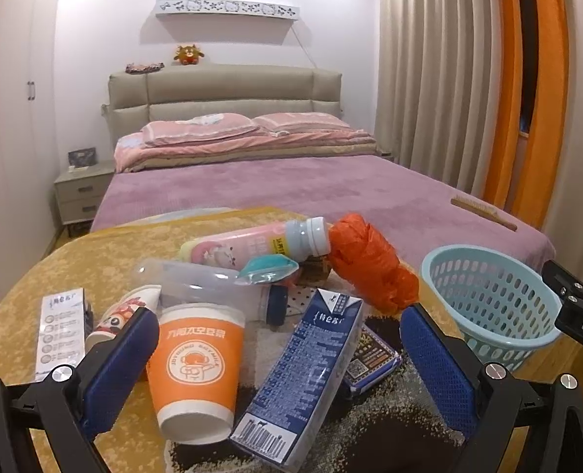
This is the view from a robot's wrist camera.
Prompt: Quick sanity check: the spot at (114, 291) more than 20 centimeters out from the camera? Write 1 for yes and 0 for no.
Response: 1

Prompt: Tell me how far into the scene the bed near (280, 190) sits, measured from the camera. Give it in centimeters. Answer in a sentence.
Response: Relative to the camera, the bed near (280, 190) sits at a depth of 124.2 centimeters.

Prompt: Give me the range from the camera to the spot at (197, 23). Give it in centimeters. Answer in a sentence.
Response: Relative to the camera, the spot at (197, 23) sits at a depth of 184.9 centimeters.

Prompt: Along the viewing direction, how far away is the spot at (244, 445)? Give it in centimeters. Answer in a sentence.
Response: From where the picture was taken, the spot at (244, 445) is about 13.9 centimeters away.

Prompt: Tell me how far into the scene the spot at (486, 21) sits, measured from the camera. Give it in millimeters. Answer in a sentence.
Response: Relative to the camera, the spot at (486, 21) sits at a depth of 1356 millimeters.

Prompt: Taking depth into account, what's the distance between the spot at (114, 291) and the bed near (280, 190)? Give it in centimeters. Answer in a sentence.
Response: As the crow flies, the spot at (114, 291) to the bed near (280, 190) is 97.2 centimeters.

